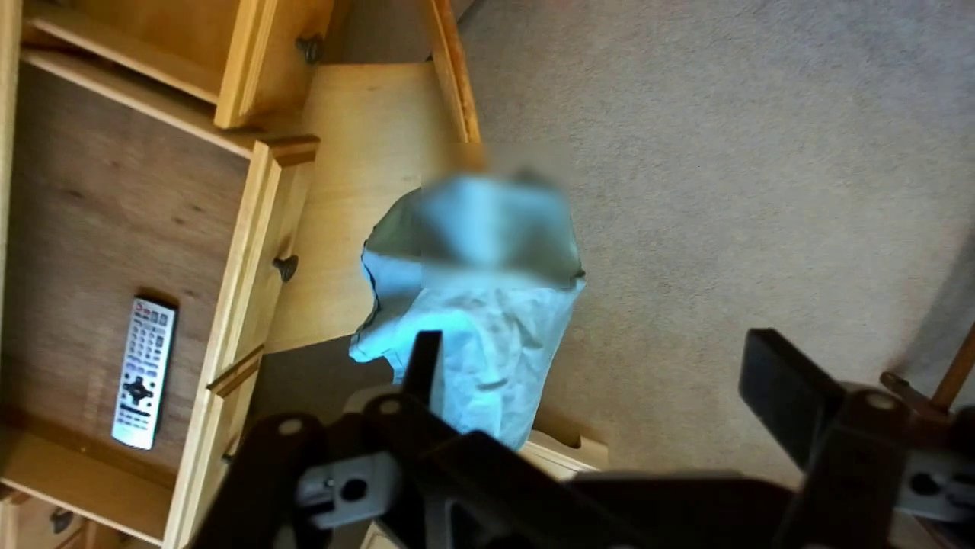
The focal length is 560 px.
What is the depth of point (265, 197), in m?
0.53
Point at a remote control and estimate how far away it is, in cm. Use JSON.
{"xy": [154, 315], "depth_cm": 65.4}
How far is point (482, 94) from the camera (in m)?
1.15
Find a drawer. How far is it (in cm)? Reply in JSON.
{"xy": [255, 29], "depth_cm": 47.9}
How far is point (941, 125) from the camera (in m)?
1.06
